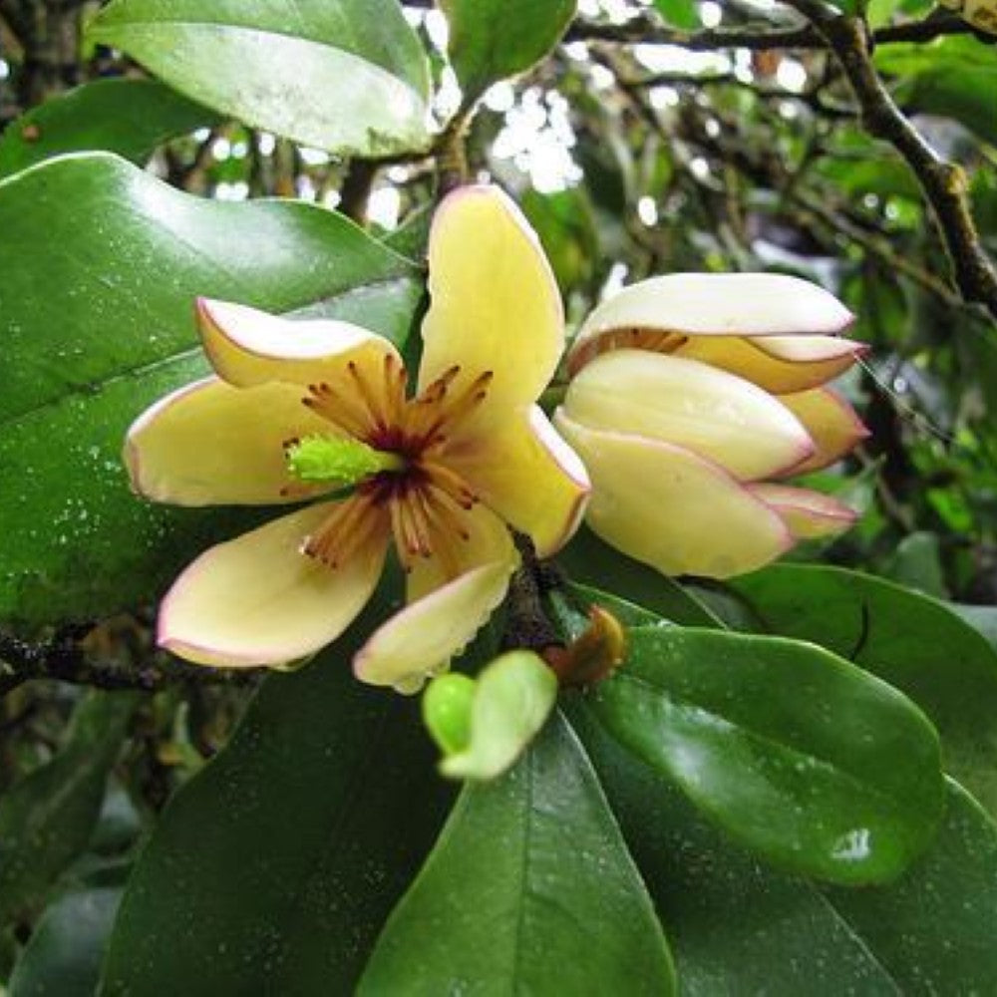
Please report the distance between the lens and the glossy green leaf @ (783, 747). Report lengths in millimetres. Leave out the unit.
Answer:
167
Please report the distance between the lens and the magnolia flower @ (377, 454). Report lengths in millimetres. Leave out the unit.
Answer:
177
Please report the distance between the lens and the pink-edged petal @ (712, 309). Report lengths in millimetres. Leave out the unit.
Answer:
181
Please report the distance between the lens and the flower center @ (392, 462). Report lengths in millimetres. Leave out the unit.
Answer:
180
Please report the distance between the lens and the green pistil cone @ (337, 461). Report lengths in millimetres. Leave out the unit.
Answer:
174
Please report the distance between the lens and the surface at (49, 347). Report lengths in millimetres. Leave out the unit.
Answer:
176
